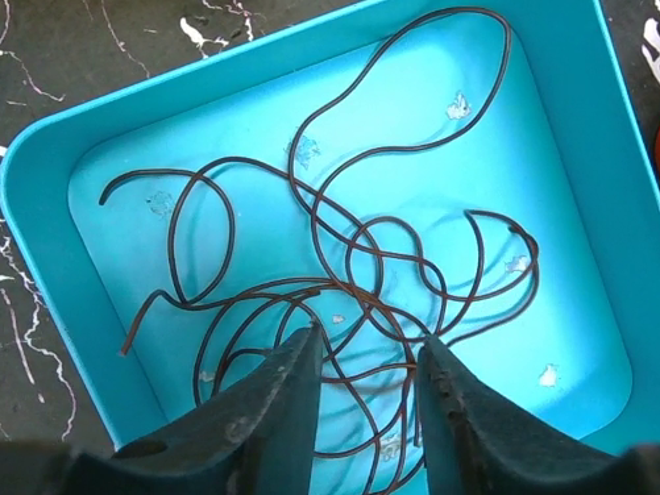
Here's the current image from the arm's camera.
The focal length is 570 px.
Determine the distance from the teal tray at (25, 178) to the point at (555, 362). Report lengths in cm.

Approximately 20.3 cm.

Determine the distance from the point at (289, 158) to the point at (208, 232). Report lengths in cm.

Approximately 4.0 cm.

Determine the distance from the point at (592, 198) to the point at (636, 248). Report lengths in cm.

Approximately 2.8 cm.

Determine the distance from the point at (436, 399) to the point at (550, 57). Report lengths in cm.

Approximately 15.8 cm.

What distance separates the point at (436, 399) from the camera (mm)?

Its depth is about 94 mm.

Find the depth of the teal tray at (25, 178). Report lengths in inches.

It's roughly 6.6 in from the lens.

